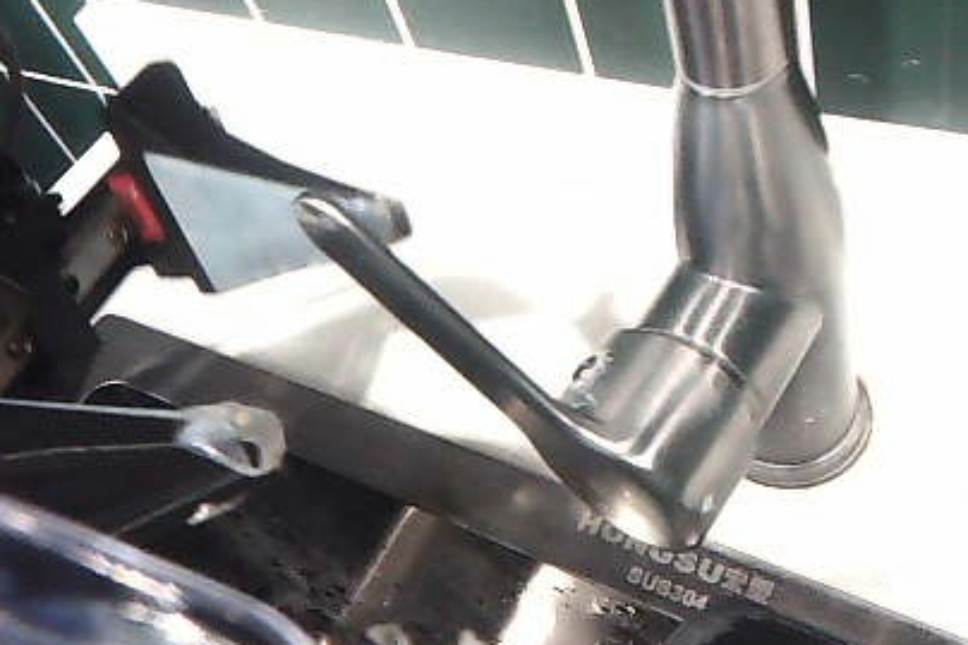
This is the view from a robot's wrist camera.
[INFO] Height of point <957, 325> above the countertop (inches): 0
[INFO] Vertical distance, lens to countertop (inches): 11
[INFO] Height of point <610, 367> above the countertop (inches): 4
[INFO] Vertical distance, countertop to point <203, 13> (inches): 2
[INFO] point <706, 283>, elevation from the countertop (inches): 4
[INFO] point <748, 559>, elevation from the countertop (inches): 0
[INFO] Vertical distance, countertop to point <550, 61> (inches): 2
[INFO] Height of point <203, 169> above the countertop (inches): 5
